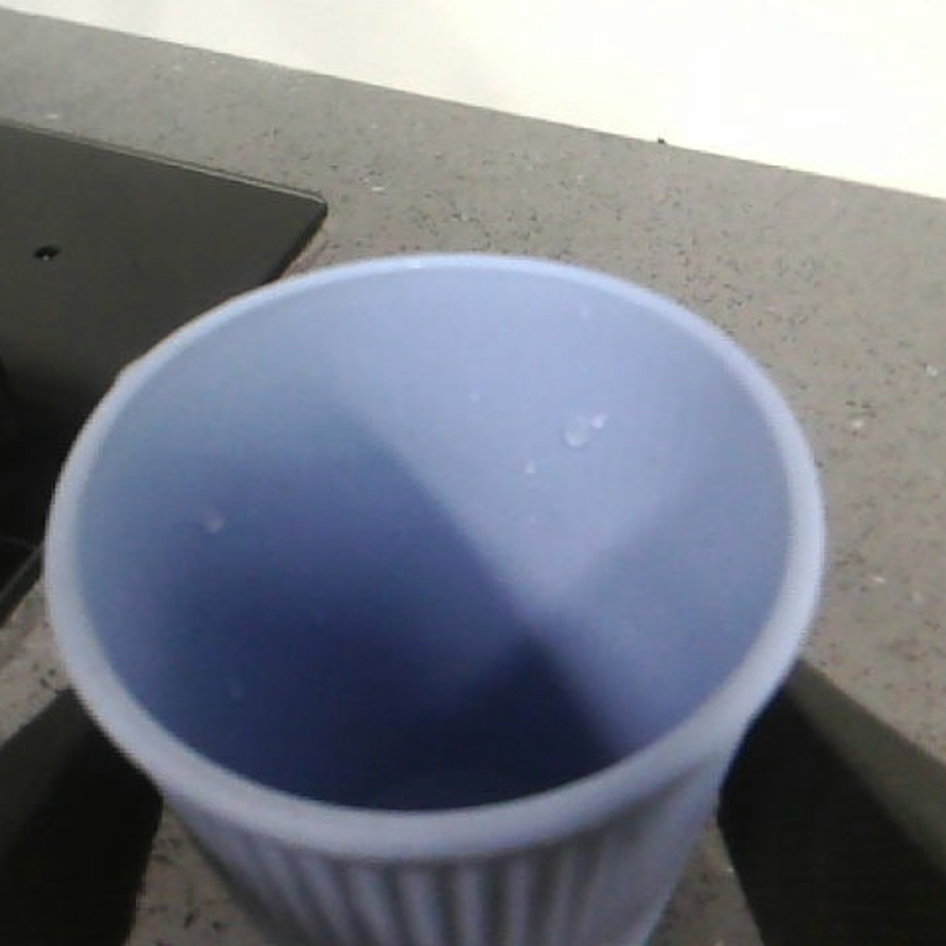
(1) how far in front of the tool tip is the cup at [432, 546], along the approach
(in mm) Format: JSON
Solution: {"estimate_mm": 40}
